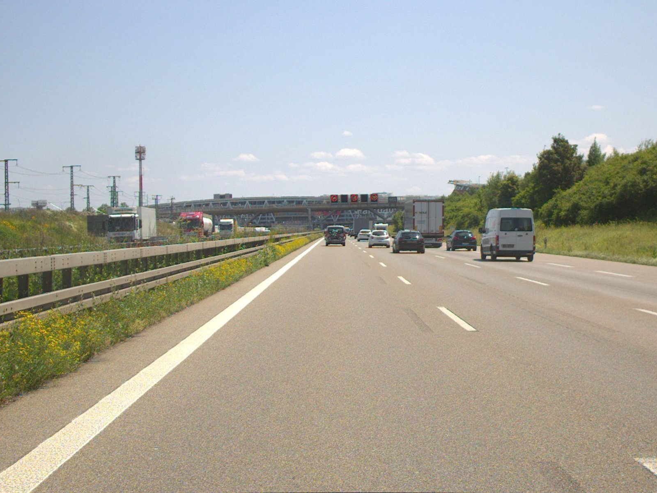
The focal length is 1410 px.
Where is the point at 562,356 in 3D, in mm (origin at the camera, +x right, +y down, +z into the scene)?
(2828, 1319, 16983)

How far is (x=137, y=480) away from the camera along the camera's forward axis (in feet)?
28.2

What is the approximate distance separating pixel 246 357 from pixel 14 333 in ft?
13.2

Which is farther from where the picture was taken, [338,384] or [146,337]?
[146,337]

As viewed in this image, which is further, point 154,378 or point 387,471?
point 154,378

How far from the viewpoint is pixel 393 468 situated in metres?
9.02

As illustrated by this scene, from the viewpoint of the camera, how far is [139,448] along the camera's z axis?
974 cm

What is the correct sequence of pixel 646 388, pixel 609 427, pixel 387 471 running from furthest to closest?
1. pixel 646 388
2. pixel 609 427
3. pixel 387 471

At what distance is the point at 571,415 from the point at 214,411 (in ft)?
9.66

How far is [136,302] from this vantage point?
21.2 m

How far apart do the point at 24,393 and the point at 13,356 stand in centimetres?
50

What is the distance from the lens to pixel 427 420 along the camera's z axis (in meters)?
11.3

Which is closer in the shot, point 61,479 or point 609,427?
point 61,479

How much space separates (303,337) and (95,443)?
9.68m

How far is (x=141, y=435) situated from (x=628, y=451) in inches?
139

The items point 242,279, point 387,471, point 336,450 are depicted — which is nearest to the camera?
point 387,471

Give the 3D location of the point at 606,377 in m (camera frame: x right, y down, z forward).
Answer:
(2.87, 1.34, 14.49)

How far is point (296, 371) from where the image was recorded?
1503 cm

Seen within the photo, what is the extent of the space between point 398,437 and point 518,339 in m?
9.25

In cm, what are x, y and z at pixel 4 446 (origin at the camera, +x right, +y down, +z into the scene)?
(-226, 139, 984)

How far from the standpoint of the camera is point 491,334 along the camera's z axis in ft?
66.0

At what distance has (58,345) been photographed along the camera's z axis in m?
13.2

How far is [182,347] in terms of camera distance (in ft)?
58.7
